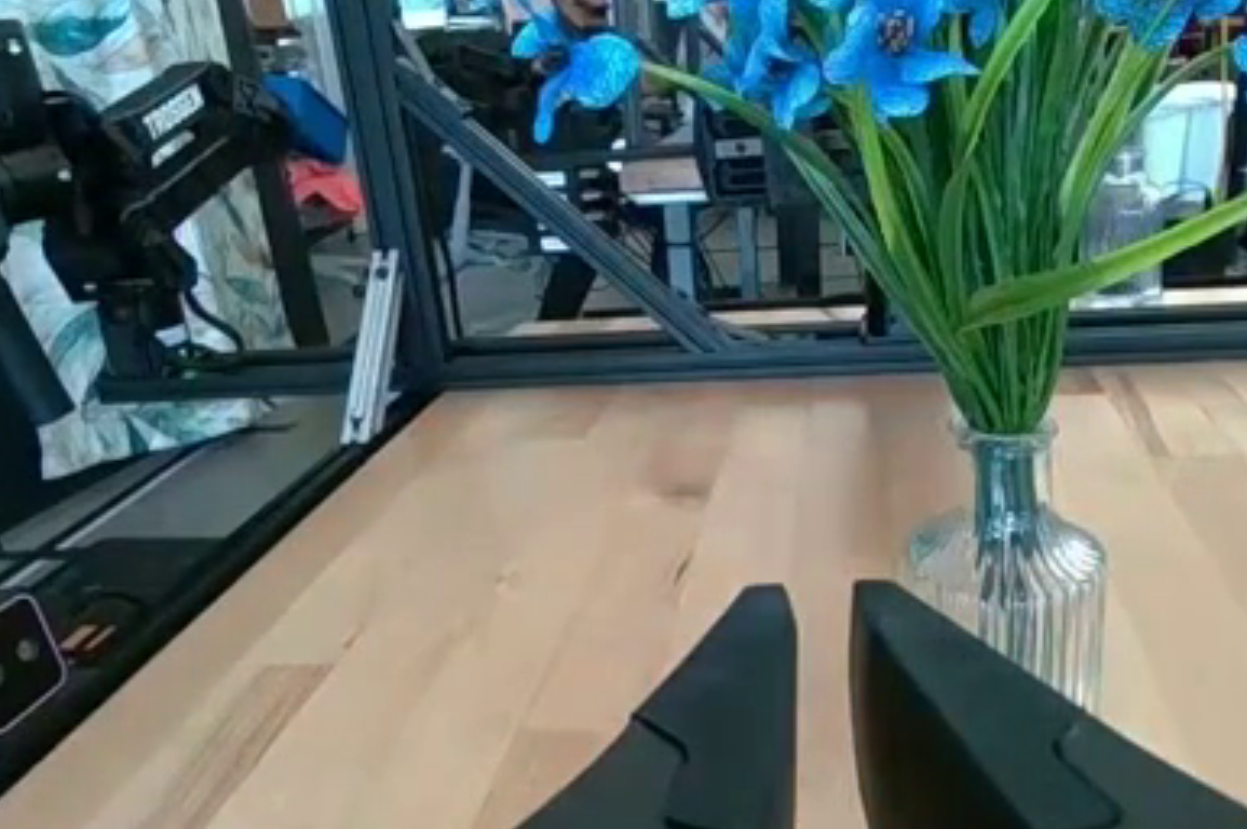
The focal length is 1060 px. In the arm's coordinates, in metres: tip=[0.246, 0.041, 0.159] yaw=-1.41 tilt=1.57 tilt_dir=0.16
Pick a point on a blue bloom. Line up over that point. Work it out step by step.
Blue bloom: pixel (879, 59)
Spot straight below the gripper: below the image
Offset right in the image ≈ 0.035 m
Offset up in the image ≈ 0.164 m
Image right, in the arm's axes = (cos(yaw), sin(yaw)) = (cos(-1.41), sin(-1.41)) = (0.160, -0.987)
Image up, in the arm's axes = (-sin(yaw), cos(yaw)) = (0.987, 0.160)
Move = offset right · image right + offset up · image up = 0.035 · (0.160, -0.987) + 0.164 · (0.987, 0.160) = (0.167, -0.008) m
New position = tip + move = (0.246, 0.041) + (0.167, -0.008) = (0.413, 0.033) m
Distance to move = √(0.167² + (-0.008)²) = 0.167 m
Lined up already (within 0.02 m)? 0.167 ≥ 0.02, so no
